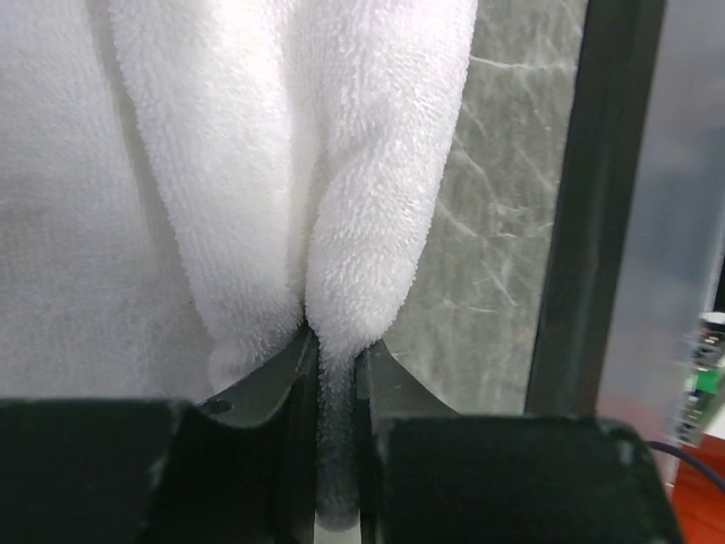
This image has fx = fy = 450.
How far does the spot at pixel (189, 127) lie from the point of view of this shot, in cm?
10.3

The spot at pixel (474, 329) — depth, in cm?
23.6

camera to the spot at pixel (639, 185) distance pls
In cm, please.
35.3

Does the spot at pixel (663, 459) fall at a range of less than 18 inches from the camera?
nope

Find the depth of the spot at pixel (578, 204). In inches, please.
11.3

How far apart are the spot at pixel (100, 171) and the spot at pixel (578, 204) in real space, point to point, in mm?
275

